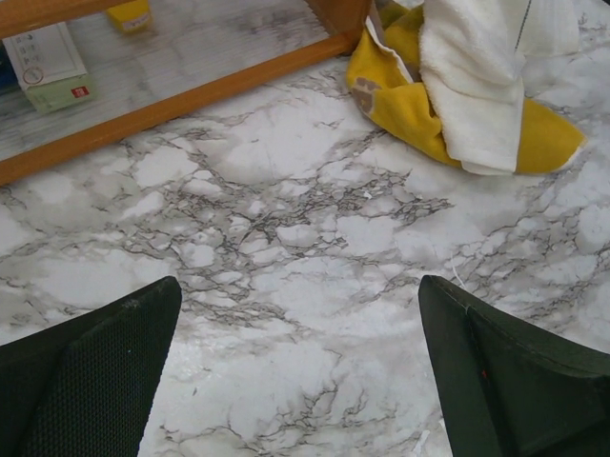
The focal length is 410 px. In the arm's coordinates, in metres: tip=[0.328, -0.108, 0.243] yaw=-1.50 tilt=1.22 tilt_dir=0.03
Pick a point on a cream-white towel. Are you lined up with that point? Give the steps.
Cream-white towel: pixel (471, 48)
Going straight down, the gripper lands at: (272, 341)
Error right in the image ≈ 0.174 m
Error up in the image ≈ 0.265 m
Image right, in the arm's axes = (cos(yaw), sin(yaw)) = (cos(-1.50), sin(-1.50)) = (0.071, -0.997)
Image up, in the arm's axes = (-sin(yaw), cos(yaw)) = (0.997, 0.071)
Move = error right · image right + error up · image up = 0.174 · (0.071, -0.997) + 0.265 · (0.997, 0.071) = (0.277, -0.155) m
Target = tip + move = (0.328, -0.108) + (0.277, -0.155) = (0.605, -0.263) m
Length of the move = √(0.277² + (-0.155)²) = 0.317 m
Lined up (within 0.02 m)? 0.317 ≥ 0.02, so no
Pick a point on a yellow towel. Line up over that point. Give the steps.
Yellow towel: pixel (390, 92)
Going straight down, the gripper lands at: (272, 341)
Error right in the image ≈ 0.104 m
Error up in the image ≈ 0.235 m
Image right, in the arm's axes = (cos(yaw), sin(yaw)) = (cos(-1.50), sin(-1.50)) = (0.071, -0.997)
Image up, in the arm's axes = (-sin(yaw), cos(yaw)) = (0.997, 0.071)
Move = error right · image right + error up · image up = 0.104 · (0.071, -0.997) + 0.235 · (0.997, 0.071) = (0.242, -0.087) m
Target = tip + move = (0.328, -0.108) + (0.242, -0.087) = (0.570, -0.195) m
Length of the move = √(0.242² + (-0.087)²) = 0.257 m
Lined up before the move (within 0.02 m)? 0.257 ≥ 0.02, so no
